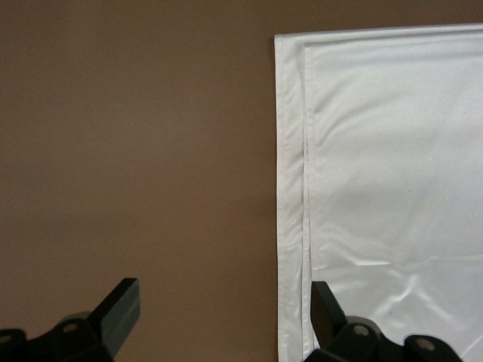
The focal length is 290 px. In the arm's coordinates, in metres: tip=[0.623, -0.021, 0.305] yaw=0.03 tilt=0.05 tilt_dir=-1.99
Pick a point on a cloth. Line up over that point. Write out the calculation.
Cloth: pixel (379, 105)
Going straight down, the gripper lands at: (241, 198)
Gap right in the picture ≈ 0.214 m
Gap up in the picture ≈ 0.140 m
Picture right, in the arm's axes = (cos(yaw), sin(yaw)) = (cos(0.03), sin(0.03)) = (1.000, 0.030)
Picture up, in the arm's axes = (-sin(yaw), cos(yaw)) = (-0.030, 1.000)
Move = gap right × picture right + gap up × picture up = 0.214 × (1.000, 0.030) + 0.140 × (-0.030, 1.000) = (0.210, 0.146) m
Target = tip + move = (0.623, -0.021) + (0.210, 0.146) = (0.833, 0.125) m
Length of the move = √(0.210² + 0.146²) = 0.256 m
Already lined up (within 0.02 m)? 0.256 ≥ 0.02, so no
